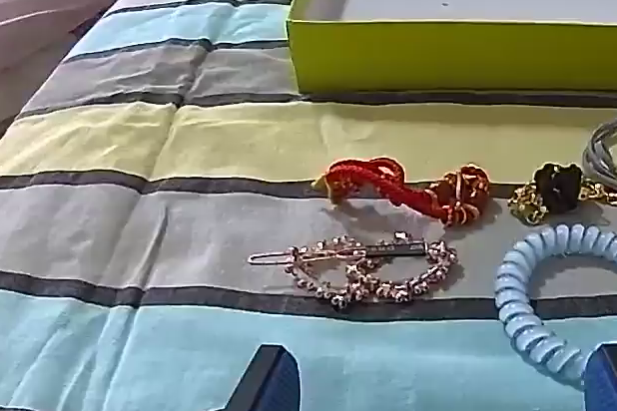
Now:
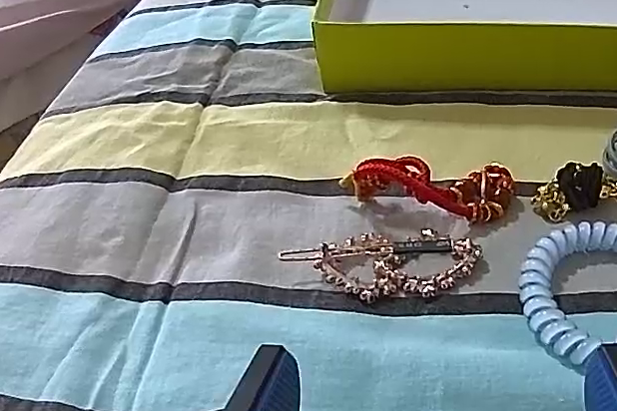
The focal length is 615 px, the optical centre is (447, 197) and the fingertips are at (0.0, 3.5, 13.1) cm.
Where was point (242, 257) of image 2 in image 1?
[212, 261]
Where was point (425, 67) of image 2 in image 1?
[402, 66]
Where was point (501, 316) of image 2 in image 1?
[476, 322]
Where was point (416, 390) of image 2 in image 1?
[388, 399]
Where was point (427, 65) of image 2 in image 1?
[404, 64]
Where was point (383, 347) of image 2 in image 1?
[355, 354]
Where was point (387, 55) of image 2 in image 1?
[364, 54]
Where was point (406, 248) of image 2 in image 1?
[380, 252]
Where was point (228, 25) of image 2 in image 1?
[203, 24]
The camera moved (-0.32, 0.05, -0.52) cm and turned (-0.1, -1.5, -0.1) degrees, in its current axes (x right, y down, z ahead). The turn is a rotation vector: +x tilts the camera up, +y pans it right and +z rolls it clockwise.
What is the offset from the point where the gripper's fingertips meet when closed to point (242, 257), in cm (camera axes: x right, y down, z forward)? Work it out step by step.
Same point in image 1: (212, 261)
Lens distortion: too large to triangulate
Estimated depth ≈ 19.4 cm
Right of the camera ≈ -6.8 cm
Down from the camera ≈ 2.0 cm
From the fingertips = (right, down, depth) − fingertips = (-6.8, 2.0, 19.4) − (0.0, 3.5, 13.1) = (-6.8, -1.5, 6.3) cm
Between the fingers? no
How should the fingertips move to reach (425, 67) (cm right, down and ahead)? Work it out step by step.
Same point in image 1: (402, 66)
Lens distortion: small
Corrected for the turn = (402, 66) rotated by (0.1, 1.5, 0.1) degrees = (418, 65)
Parallax in x = 418 − 425 = -7 px, too small to triangulate
Estimated depth ≈ 25.1 cm
Right of the camera = (x − centre x) × depth ÷ focal length = (425 − 447) × 25.1 ÷ 615 = -0.9 cm
Down from the camera = (y − centre y) × depth ÷ focal length = (67 − 197) × 25.1 ÷ 615 = -5.3 cm
From the fingertips = (right, down, depth) − fingertips = (-0.9, -5.3, 25.1) − (0.0, 3.5, 13.1) = (-0.9, -8.8, 12.0) cm
Between the fingers? no
